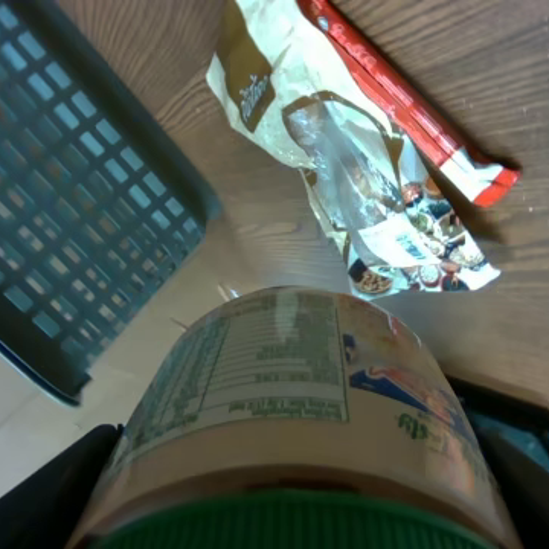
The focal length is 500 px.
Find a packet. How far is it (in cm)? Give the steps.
Pixel: (319, 101)
Opposite edges: (220, 40), (489, 281)
Apparent size = √((489 − 220)² + (281 − 40)²) = 361 px
True size ≈ 22.8 cm
Depth = focal length × true size / apparent size = 500 × 22.8 / 361 = 31.6 cm
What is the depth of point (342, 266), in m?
0.484
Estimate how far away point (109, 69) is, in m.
0.542
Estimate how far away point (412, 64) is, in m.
0.244
